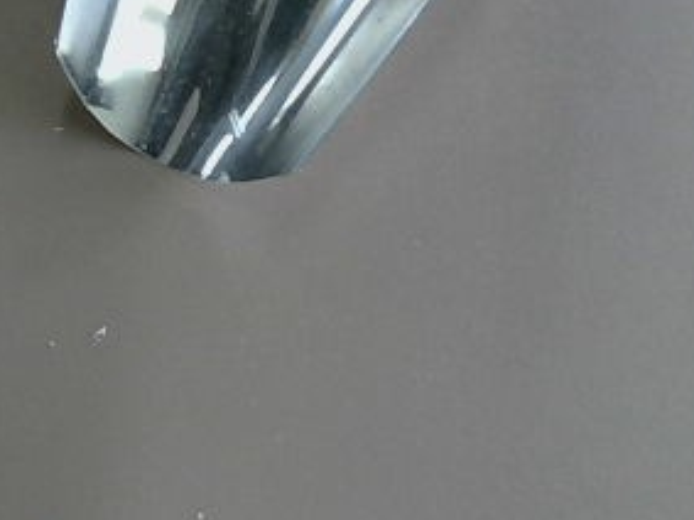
The distance from the camera to the spot at (486, 145) comes out to 306 millimeters.
From the lens, the spot at (79, 199) is about 294 millimeters away.
Measured from the camera, the spot at (398, 366) is 304 millimeters away.
In the real scene, the spot at (398, 366) and the spot at (486, 145) are separated by 63 millimeters, point to point.
The straight-line distance between the spot at (668, 65) and the spot at (199, 305) is 141 millimeters.
The distance of the spot at (589, 20) from the spot at (79, 199) is about 145 millimeters.
The camera is separated from the spot at (199, 305) by 298 millimeters.
